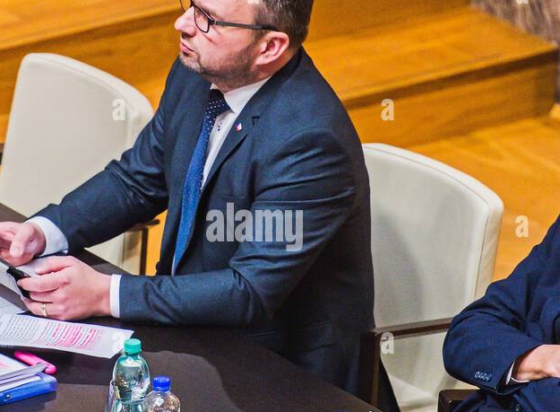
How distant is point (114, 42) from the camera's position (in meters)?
11.9

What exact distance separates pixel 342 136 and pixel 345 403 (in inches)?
38.1

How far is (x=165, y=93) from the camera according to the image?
7.86 m

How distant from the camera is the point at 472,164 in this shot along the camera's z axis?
1227 cm

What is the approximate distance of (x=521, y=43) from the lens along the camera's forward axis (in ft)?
42.3

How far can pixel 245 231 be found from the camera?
7246 mm

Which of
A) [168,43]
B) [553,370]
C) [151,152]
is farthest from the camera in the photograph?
[168,43]

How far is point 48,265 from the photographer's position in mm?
6953

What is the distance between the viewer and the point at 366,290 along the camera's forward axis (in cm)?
744

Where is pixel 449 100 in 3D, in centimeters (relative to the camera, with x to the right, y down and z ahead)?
(57, -36, 1262)

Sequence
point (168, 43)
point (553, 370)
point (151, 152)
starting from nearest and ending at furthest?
point (553, 370), point (151, 152), point (168, 43)

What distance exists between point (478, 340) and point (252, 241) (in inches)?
18.9

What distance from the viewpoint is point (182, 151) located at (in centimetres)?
753

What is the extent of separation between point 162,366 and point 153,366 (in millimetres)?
25

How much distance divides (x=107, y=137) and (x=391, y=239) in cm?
113

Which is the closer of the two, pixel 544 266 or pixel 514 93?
pixel 544 266

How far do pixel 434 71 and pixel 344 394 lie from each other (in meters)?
6.14

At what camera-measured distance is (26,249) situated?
7.39 meters

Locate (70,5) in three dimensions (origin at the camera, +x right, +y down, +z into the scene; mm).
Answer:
(-668, -636, 11946)

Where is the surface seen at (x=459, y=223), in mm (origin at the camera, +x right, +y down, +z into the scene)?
(358, 34, 7484)

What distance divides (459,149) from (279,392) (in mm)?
6196

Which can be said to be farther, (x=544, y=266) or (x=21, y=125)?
(x=21, y=125)
